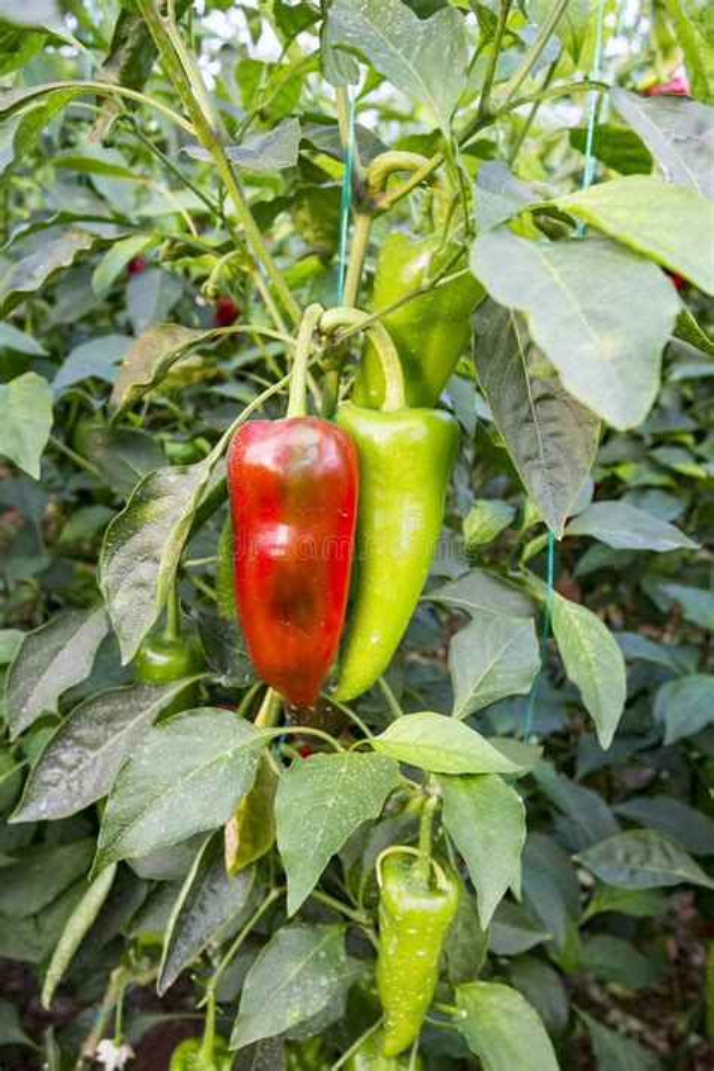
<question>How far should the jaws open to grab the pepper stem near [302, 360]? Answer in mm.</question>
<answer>about 6 mm</answer>
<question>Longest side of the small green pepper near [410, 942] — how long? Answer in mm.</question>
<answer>about 90 mm</answer>
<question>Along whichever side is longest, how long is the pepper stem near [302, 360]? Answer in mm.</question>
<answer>about 48 mm</answer>
